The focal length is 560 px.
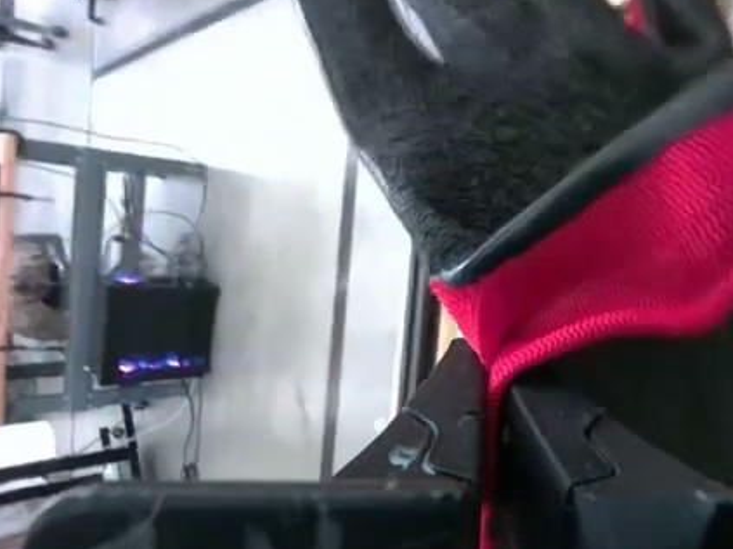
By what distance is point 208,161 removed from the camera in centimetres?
293.8

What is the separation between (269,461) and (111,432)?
5.081 ft

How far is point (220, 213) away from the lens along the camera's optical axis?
2.81m

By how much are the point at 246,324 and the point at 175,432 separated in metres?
0.91

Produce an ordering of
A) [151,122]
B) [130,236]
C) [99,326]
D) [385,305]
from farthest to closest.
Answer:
[151,122], [130,236], [99,326], [385,305]

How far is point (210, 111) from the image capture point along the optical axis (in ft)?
9.65

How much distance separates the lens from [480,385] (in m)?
0.08

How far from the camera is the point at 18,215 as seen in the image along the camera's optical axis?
8.882 feet

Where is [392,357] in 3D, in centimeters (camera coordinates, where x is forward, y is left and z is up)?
(178.5, -8.7, -26.4)

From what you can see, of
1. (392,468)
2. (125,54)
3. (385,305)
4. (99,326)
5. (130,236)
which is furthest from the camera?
(125,54)

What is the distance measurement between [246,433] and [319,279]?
86.1cm

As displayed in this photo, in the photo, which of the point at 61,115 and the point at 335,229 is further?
the point at 61,115

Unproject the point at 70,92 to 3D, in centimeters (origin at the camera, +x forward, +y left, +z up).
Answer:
(445.6, 218.6, 135.5)

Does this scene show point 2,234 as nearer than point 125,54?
Yes

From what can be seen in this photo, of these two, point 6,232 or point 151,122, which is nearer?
point 6,232

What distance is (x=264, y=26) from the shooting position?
2.56 m

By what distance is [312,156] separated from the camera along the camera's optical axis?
86.88 inches

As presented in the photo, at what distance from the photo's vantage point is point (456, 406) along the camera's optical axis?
7.6 centimetres

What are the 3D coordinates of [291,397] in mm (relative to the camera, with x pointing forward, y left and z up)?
(2248, 285, -483)

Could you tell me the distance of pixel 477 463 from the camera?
0.207 ft

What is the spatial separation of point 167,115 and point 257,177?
46.77 inches

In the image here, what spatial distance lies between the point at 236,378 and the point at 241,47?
1.54 meters

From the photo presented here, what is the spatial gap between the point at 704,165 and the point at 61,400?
3061mm
